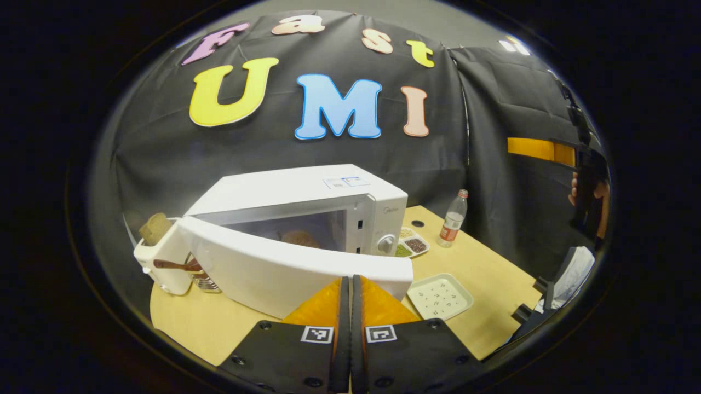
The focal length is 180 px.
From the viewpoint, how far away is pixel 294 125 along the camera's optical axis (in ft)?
1.858

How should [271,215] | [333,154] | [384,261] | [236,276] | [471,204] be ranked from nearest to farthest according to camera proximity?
[384,261], [236,276], [271,215], [333,154], [471,204]

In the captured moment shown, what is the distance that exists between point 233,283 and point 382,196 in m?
0.321

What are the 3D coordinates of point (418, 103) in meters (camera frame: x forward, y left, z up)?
(0.725, -0.353, 0.576)

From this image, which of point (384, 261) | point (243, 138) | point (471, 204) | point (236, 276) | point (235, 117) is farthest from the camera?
point (471, 204)

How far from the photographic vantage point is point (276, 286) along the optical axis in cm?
17.4

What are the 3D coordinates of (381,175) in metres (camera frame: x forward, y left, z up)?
(0.796, -0.149, 0.132)

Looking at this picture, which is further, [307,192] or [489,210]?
[489,210]

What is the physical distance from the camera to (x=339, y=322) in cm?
7.3

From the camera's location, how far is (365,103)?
636 millimetres

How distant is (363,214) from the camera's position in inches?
13.85

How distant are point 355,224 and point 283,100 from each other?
1.822ft

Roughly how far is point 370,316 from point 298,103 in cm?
69.8

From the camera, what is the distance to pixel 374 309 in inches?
3.45

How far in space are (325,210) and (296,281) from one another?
172mm

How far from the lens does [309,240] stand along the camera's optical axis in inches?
18.99

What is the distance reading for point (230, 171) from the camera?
1.681 ft

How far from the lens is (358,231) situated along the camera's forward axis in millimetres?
372

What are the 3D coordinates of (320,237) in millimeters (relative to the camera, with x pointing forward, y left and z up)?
(493, 85, -120)

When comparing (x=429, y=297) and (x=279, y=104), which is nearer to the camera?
(x=429, y=297)

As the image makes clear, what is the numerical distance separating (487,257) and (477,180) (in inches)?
22.64

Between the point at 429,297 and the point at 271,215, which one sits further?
the point at 429,297

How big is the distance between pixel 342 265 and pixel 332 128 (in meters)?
0.623
